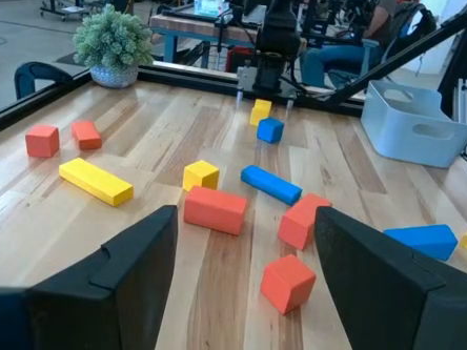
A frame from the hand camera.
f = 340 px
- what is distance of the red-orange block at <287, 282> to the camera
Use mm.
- Maybe 267mm.
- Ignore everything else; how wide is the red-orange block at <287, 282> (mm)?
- Around 43mm across.
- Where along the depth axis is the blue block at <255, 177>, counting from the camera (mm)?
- Looks like 432mm.
